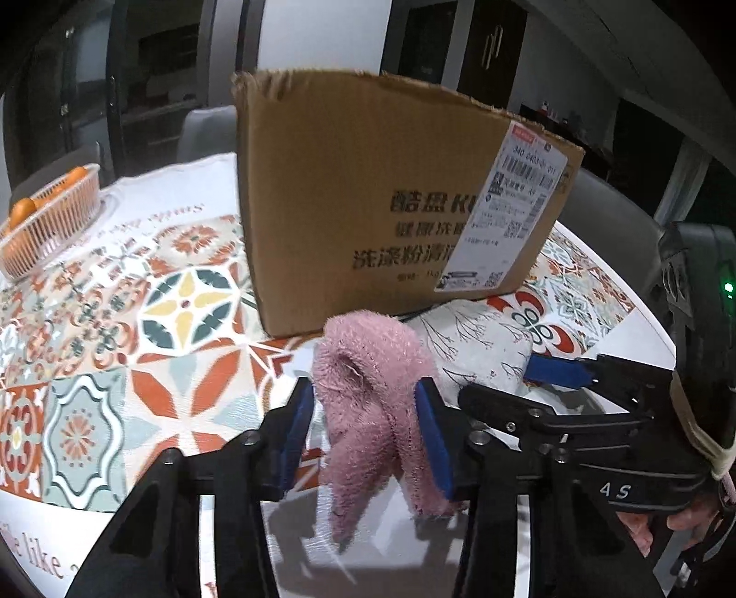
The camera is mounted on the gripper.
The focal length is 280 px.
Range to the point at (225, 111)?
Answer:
approximately 437 mm
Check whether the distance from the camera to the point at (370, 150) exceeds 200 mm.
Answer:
no
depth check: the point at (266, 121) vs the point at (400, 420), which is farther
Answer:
the point at (400, 420)
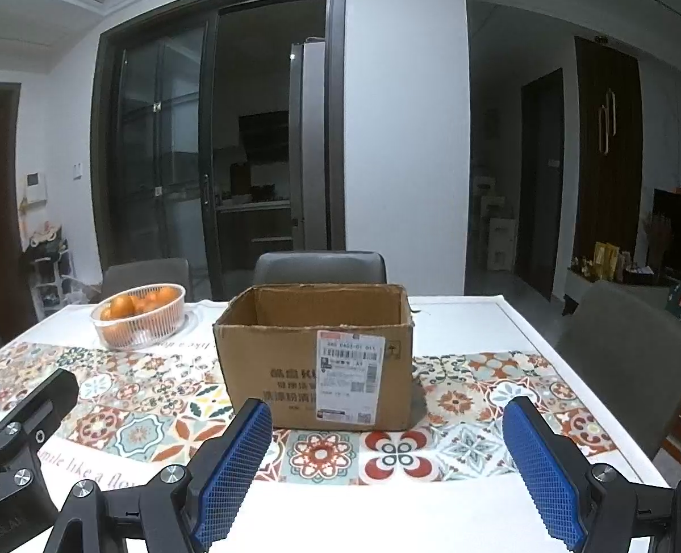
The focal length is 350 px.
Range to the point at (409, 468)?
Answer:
approximately 346 mm
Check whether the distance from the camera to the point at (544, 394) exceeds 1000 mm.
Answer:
no
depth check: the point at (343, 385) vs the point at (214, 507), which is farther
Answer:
the point at (343, 385)
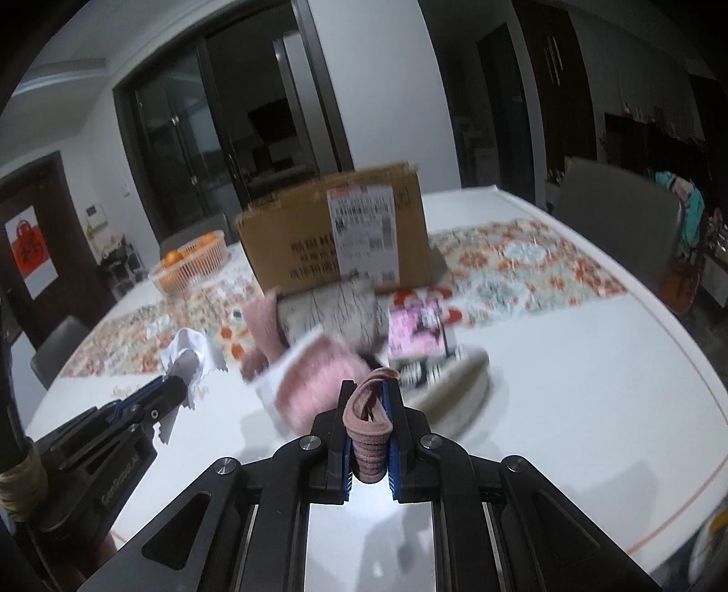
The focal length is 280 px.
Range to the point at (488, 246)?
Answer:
approximately 424 mm
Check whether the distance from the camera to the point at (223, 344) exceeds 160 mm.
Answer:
yes
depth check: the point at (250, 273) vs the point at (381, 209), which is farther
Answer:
the point at (250, 273)
